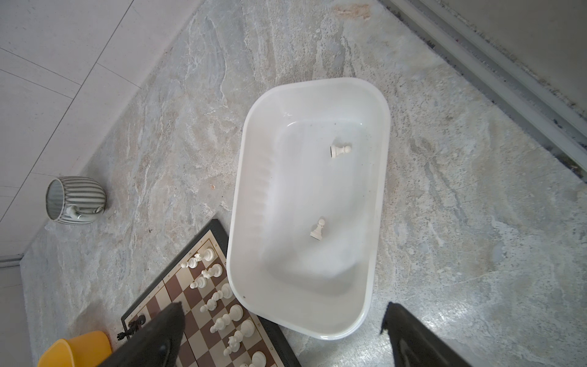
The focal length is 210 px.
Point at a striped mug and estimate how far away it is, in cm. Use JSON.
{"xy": [76, 195], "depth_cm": 42.4}
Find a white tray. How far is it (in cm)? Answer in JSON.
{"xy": [300, 280], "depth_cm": 27.7}
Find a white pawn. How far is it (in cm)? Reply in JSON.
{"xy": [215, 272], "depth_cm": 30.3}
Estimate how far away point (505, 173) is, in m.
0.20
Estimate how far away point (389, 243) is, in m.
0.24
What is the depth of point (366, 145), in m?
0.25
